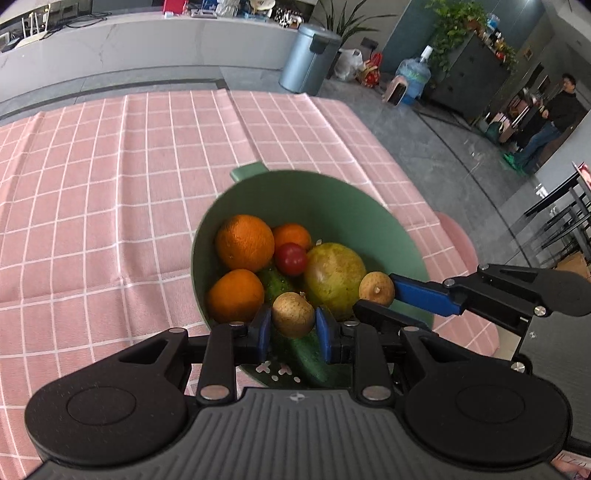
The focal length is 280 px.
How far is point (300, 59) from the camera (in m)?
1.193
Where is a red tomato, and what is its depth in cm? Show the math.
Position in the image: (290, 259)
Endpoints: (286, 275), (294, 243)
Span in pixels = √((294 - 286)² + (275 - 243)²) = 33 px
True span ≈ 2.7 cm
Distance from the camera = focal length × true span / span in pixels = 280 × 2.7 / 33 = 22.9 cm
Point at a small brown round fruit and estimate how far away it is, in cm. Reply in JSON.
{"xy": [293, 315], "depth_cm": 13.5}
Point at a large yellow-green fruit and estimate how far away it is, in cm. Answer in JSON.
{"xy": [334, 274], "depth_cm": 21.6}
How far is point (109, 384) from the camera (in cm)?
5.3
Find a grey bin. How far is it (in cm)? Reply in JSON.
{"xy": [307, 59], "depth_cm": 118.3}
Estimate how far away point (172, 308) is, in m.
0.214
